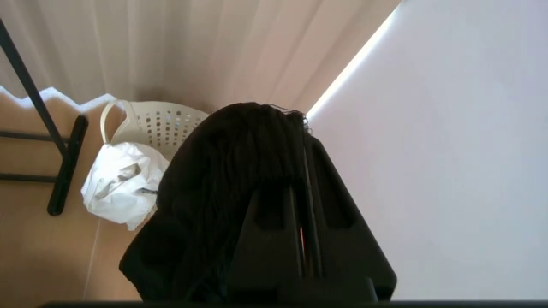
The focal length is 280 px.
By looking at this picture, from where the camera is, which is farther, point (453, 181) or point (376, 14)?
point (376, 14)

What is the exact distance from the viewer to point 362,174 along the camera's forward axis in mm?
962

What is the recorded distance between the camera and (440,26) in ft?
2.41

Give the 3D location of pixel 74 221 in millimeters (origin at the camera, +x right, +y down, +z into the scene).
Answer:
(-701, 226, 970)

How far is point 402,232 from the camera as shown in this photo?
780mm

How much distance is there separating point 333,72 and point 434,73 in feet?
1.46

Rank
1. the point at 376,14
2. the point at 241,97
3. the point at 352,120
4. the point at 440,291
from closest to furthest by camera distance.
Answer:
the point at 440,291, the point at 376,14, the point at 352,120, the point at 241,97

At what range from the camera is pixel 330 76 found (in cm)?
114.5

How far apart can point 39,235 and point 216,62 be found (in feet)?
2.78

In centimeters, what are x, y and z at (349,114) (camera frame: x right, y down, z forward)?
(29.5, -16.5, 106.8)

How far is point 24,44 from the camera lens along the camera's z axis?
0.93m

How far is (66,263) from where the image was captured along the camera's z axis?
35.71 inches

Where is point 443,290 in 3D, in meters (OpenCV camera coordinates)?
(0.402, 0.316, 0.652)

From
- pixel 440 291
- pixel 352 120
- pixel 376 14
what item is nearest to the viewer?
pixel 440 291

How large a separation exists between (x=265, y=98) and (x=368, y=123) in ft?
1.61

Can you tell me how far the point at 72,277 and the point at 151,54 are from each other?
31.64 inches

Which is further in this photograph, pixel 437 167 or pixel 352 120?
pixel 352 120

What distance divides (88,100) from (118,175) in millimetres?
616

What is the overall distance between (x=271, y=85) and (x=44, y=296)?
1.06 m

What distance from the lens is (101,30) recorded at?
0.93 metres

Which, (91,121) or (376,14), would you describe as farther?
(91,121)

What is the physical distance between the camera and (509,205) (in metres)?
0.55

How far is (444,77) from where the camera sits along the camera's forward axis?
70.8 cm
